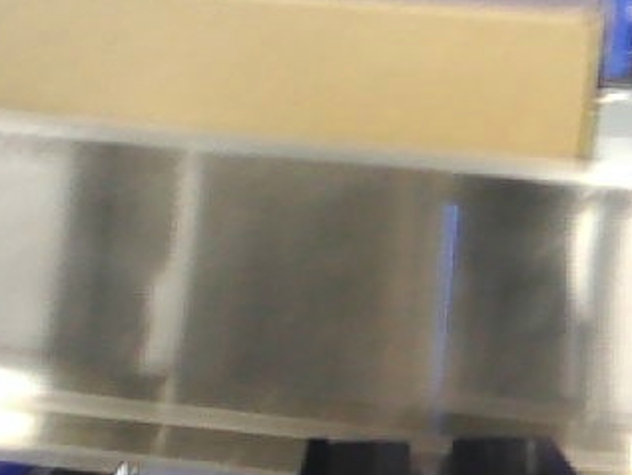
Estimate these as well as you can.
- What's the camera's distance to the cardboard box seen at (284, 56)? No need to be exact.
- 330 millimeters
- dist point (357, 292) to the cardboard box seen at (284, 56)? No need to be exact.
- 106 millimeters
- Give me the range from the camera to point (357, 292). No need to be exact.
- 257 millimeters
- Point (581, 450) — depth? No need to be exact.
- 259 millimeters
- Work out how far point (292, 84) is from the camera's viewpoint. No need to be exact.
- 332 millimeters
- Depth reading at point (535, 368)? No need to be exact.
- 254 millimeters
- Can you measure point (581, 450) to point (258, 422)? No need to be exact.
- 89 millimeters
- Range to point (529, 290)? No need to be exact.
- 248 millimeters
